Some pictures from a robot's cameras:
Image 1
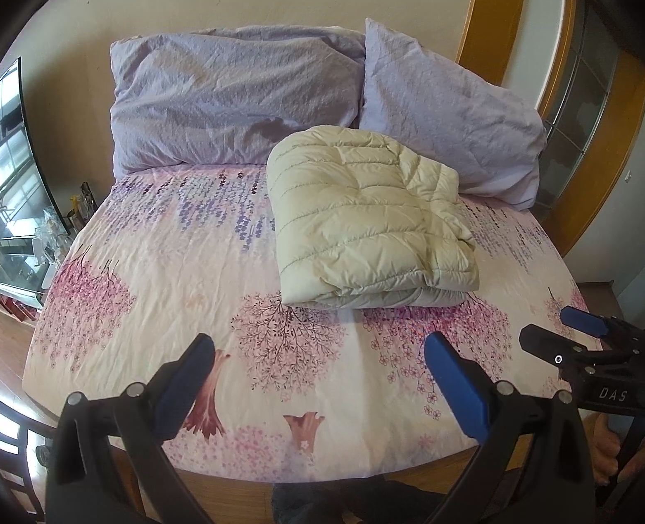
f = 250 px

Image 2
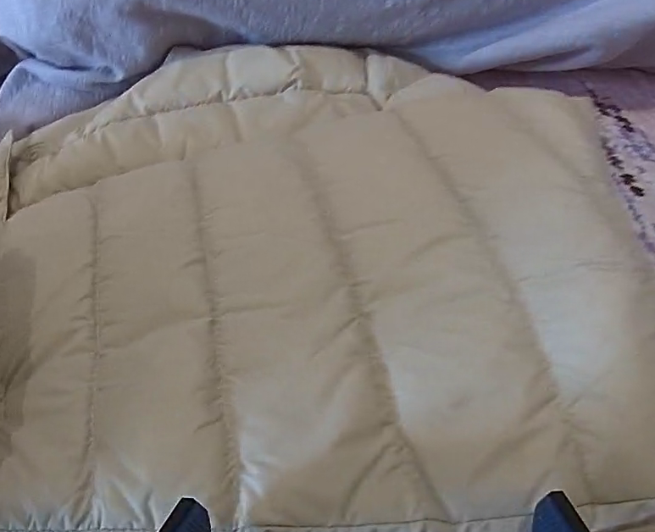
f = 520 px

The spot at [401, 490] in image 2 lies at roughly 120 mm from the camera.
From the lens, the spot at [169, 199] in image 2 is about 211 mm away.
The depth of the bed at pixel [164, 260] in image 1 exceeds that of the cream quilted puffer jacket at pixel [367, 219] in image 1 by 47 mm.
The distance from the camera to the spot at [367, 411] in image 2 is 133 mm.
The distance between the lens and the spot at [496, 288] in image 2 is 148 mm.
